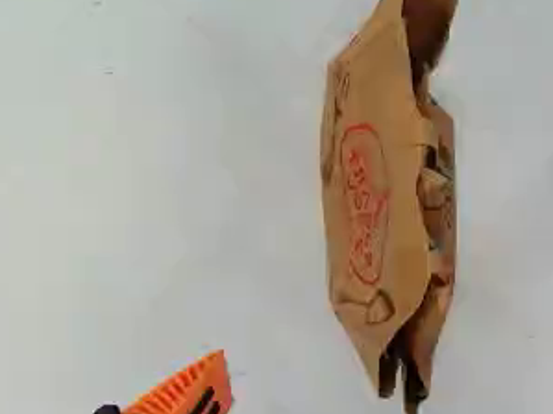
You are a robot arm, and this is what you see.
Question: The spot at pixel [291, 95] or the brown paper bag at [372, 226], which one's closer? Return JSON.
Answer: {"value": "brown paper bag at [372, 226]"}

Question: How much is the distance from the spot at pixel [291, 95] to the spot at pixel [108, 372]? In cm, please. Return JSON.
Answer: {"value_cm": 54.0}

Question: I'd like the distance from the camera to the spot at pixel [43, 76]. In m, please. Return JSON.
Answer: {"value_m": 0.805}

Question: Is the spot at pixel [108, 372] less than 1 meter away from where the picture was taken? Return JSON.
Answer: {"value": true}

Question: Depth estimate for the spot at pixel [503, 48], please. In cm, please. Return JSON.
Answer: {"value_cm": 60.8}

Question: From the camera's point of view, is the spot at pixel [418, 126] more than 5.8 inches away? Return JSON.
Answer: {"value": true}

